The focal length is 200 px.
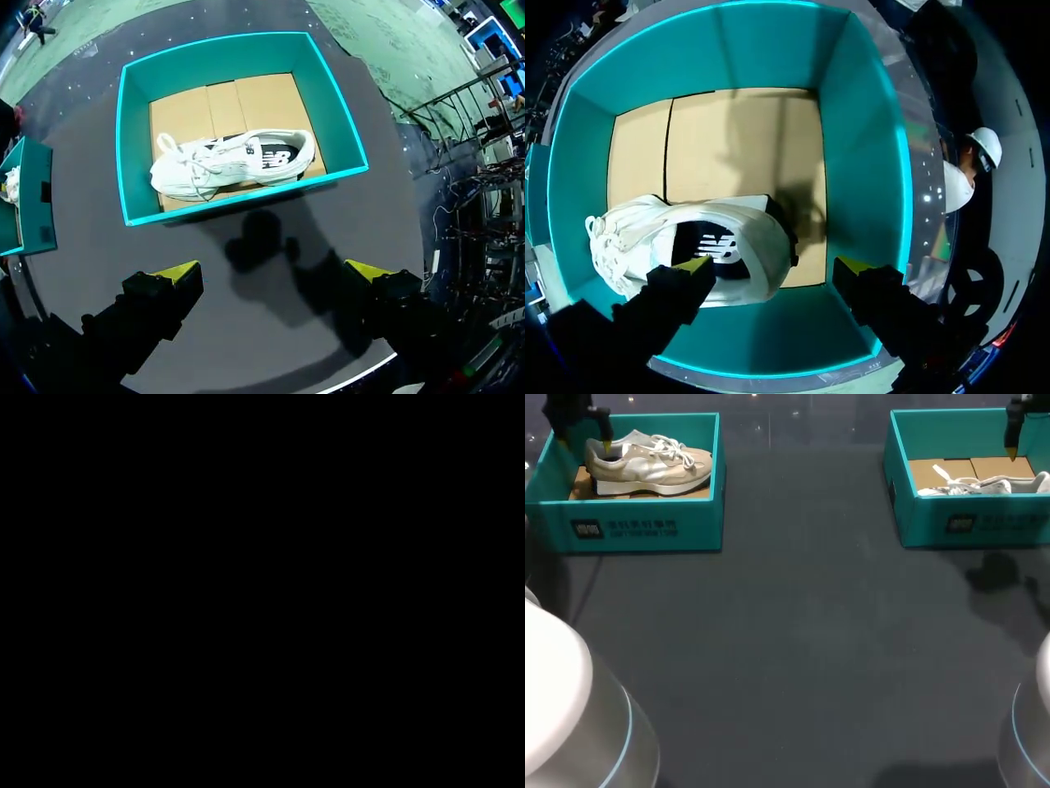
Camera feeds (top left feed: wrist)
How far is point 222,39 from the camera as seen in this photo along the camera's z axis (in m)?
0.268

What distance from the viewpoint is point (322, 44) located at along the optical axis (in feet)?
4.479

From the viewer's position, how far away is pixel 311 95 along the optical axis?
36.5 cm

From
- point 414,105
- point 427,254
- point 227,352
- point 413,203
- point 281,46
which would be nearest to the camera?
point 281,46

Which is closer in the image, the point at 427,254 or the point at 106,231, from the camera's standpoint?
the point at 106,231

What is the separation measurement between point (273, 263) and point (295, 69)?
43.4 cm

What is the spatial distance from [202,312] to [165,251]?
15.1 centimetres

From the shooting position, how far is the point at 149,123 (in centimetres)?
37.1

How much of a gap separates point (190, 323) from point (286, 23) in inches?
88.14

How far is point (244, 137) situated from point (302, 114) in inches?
7.69

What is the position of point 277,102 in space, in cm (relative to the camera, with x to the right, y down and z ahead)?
(3.3, -20.9, 40.7)

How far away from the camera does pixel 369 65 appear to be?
55.03 inches

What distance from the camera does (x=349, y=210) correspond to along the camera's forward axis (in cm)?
40.8

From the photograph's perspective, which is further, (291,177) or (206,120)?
(206,120)

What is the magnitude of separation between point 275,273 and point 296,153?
0.236 metres

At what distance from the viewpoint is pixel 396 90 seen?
140.4 centimetres

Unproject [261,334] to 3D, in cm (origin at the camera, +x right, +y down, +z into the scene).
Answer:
(-0.5, 30.3, 36.0)

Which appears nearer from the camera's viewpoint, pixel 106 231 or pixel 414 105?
pixel 106 231

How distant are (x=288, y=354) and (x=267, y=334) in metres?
0.086

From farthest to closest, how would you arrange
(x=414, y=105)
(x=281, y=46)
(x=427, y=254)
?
(x=414, y=105) > (x=427, y=254) > (x=281, y=46)

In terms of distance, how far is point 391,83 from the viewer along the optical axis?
1.406 m

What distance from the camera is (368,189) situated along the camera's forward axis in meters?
0.420

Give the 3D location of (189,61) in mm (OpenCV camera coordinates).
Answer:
(-147, -262, 302)
